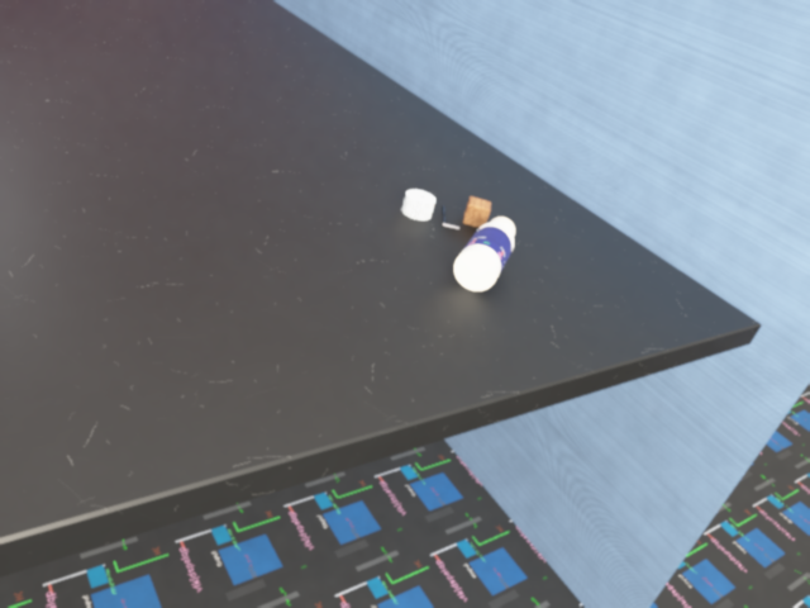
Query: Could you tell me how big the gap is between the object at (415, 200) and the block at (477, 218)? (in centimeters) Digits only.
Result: 3.8
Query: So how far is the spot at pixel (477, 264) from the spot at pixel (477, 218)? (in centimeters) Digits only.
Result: 14.8
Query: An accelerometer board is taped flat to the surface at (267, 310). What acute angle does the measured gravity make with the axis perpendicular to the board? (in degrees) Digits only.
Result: 0
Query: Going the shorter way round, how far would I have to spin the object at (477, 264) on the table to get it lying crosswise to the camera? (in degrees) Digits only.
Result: 70
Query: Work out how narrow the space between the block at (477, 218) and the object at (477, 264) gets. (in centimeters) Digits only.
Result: 3.3
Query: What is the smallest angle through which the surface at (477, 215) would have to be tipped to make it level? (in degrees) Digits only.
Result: 90
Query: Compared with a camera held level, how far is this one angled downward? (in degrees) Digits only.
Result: 31
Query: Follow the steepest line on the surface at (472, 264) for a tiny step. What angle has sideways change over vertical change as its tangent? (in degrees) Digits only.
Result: 0
